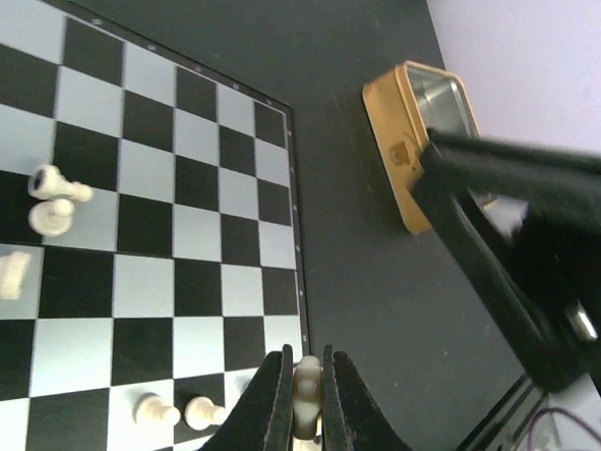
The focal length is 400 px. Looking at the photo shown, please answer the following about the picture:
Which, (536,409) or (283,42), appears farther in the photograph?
(536,409)

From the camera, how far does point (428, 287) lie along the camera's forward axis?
0.455m

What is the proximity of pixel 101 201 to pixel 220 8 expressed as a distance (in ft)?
0.677

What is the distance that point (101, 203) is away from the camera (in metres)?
0.202

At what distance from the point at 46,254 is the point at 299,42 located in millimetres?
309

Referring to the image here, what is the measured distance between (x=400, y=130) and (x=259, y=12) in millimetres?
184

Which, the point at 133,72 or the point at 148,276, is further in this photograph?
the point at 133,72

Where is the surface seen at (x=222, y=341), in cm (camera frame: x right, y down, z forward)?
(-4.5, 6.7, 23.1)

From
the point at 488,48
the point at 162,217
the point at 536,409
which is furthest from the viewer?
the point at 488,48

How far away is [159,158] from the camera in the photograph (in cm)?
23.2

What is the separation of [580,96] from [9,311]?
2.423ft

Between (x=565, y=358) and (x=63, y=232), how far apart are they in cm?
20.4

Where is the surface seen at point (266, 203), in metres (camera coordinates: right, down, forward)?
(-0.024, -0.016, 0.285)

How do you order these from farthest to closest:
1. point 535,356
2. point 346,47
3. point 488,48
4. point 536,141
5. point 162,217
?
point 488,48, point 536,141, point 346,47, point 162,217, point 535,356

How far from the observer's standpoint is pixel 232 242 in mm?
254

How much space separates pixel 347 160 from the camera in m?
0.401

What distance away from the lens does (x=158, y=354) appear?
0.664 feet

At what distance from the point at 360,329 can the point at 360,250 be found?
0.073m

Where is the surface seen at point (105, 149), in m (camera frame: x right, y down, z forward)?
(-0.103, -0.040, 0.211)

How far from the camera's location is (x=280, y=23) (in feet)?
1.244

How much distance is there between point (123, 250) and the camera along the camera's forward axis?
0.204m

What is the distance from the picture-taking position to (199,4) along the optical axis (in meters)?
0.310

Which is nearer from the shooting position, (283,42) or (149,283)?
(149,283)
